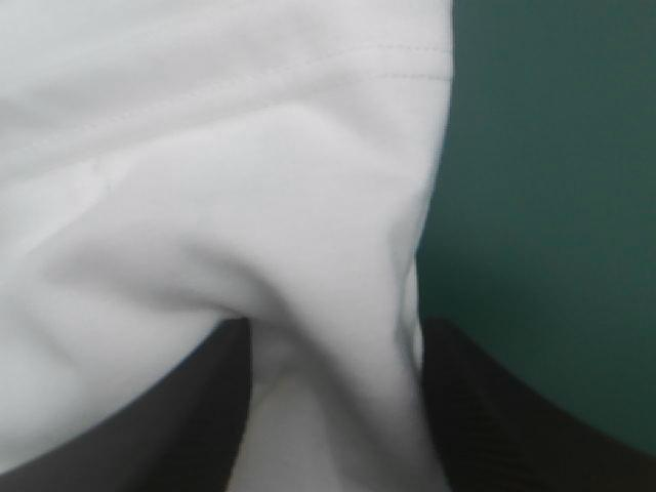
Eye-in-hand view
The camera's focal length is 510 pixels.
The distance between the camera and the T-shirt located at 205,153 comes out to 12.8 cm.
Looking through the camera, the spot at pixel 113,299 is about 12.4 cm away.
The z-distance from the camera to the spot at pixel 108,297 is 12.4 cm.
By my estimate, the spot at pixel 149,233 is 12.1 cm from the camera.
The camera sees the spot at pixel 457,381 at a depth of 9.4 cm.
